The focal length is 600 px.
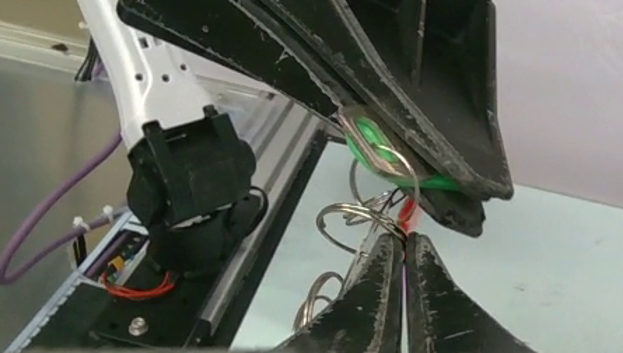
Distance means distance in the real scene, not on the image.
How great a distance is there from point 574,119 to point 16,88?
67.1cm

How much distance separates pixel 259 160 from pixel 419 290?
0.598m

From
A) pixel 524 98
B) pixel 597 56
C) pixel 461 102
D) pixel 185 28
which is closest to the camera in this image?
pixel 461 102

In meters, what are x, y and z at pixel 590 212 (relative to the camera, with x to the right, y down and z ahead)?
(0.325, 0.042, 0.662)

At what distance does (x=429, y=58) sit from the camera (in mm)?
165

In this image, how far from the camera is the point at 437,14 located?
7.08 inches

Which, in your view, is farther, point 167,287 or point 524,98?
point 524,98

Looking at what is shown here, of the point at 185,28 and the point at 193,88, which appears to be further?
the point at 193,88

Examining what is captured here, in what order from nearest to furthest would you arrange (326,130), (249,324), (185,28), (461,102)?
(461,102) → (185,28) → (249,324) → (326,130)

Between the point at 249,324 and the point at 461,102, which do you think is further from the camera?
the point at 249,324

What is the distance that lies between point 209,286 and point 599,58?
0.487 metres

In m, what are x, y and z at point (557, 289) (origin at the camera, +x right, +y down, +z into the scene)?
(0.243, 0.111, 0.564)

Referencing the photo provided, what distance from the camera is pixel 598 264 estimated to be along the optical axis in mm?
595

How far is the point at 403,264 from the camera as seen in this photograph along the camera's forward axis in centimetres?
11.9

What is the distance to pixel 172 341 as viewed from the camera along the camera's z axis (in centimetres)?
49.3

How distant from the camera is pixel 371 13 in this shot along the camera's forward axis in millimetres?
171

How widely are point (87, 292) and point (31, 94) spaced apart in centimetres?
34.0

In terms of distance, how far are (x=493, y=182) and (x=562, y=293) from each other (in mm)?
490

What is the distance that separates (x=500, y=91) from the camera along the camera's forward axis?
0.709 metres

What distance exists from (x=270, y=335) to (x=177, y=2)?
382 millimetres

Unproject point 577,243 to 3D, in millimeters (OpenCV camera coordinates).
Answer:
(289, 73, 619)

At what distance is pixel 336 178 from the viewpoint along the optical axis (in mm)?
681

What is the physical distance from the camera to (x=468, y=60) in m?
0.170
